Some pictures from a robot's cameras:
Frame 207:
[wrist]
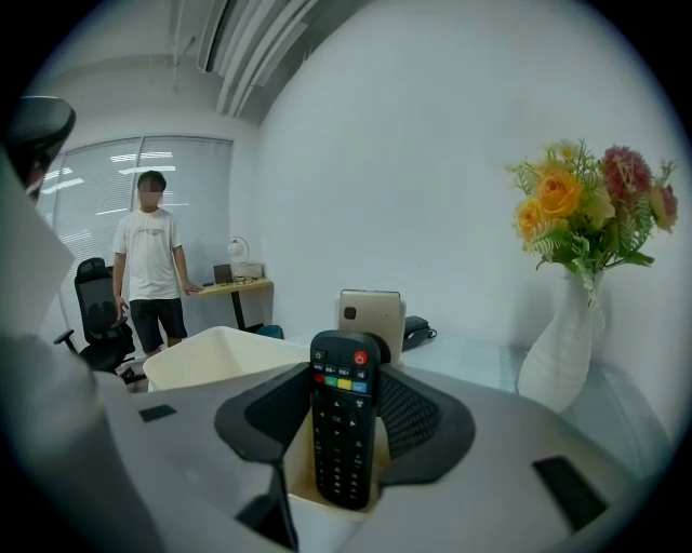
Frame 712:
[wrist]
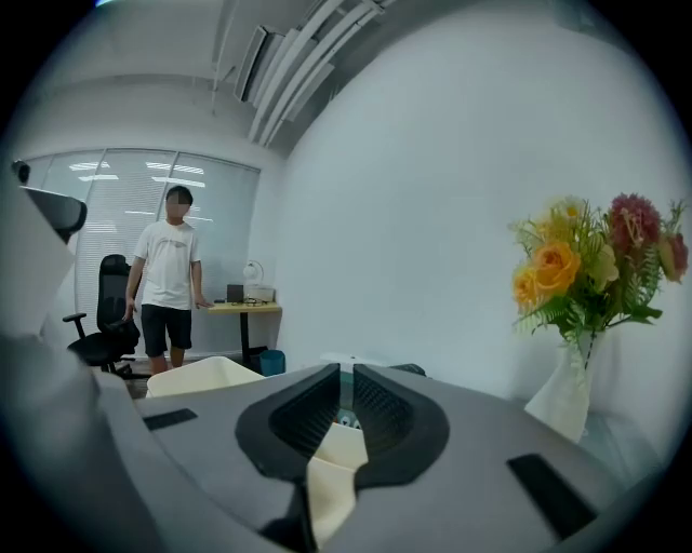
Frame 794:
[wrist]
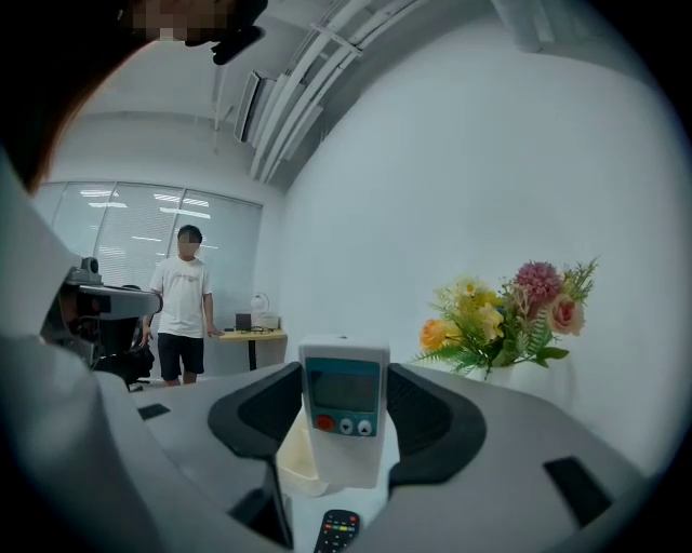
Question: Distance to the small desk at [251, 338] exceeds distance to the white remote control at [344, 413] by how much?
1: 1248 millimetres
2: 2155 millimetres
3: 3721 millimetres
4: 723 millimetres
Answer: 1

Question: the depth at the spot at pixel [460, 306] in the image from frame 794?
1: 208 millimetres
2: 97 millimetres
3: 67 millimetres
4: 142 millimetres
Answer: 1

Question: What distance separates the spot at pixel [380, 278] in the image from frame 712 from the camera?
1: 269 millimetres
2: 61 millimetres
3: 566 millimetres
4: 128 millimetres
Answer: 3

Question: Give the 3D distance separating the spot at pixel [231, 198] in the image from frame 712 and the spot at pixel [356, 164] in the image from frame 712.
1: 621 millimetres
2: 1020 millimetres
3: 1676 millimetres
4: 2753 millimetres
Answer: 3

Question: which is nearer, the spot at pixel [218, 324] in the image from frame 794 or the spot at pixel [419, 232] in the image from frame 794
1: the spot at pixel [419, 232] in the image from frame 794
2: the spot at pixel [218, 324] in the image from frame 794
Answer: 1

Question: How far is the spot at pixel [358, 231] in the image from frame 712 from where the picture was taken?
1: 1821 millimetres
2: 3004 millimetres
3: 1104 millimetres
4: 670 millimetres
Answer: 4

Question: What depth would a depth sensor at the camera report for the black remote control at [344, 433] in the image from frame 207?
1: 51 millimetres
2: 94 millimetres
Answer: 2

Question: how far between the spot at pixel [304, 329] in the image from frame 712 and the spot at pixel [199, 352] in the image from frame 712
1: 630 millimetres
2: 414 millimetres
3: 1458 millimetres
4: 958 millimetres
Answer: 3

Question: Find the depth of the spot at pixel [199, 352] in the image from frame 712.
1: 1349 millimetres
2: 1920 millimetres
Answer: 1

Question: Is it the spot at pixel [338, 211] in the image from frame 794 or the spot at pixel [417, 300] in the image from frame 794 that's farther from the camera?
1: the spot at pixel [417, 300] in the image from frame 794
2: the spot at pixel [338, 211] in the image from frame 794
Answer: 2

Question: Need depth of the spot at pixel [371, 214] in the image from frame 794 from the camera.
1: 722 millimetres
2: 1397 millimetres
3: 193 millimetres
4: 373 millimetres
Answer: 1

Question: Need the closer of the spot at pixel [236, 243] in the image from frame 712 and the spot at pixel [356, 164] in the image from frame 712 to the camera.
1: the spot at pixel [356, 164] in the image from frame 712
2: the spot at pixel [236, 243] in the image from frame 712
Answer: 1

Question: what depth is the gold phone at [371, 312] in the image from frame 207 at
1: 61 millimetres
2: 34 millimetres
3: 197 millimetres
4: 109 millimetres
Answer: 4

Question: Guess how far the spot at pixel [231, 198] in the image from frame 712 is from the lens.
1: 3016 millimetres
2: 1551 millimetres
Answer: 2

